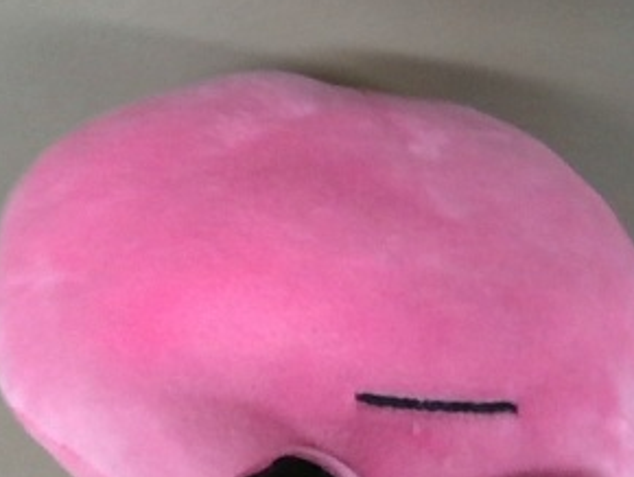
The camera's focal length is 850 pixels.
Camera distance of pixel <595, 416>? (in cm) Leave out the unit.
17.1
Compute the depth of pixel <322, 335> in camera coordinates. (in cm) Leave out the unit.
17.0
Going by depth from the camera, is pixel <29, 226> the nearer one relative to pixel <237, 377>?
no
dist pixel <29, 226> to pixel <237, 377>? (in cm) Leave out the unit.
6.9
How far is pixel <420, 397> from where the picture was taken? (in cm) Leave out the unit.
16.5
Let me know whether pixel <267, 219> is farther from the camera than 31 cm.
no
